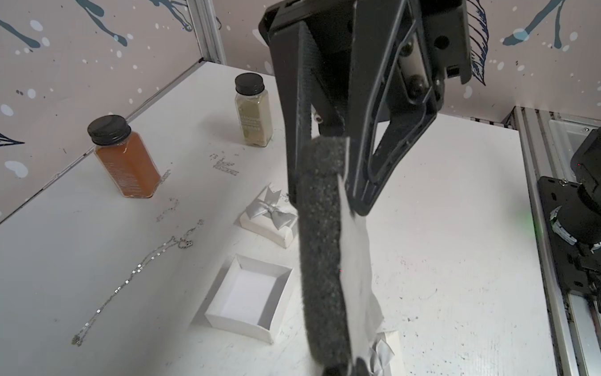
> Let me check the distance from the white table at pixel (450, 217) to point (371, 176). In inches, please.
Approx. 14.4 in.
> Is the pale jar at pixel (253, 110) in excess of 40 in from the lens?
No.
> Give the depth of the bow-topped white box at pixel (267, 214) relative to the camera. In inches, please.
Approx. 16.3 in.
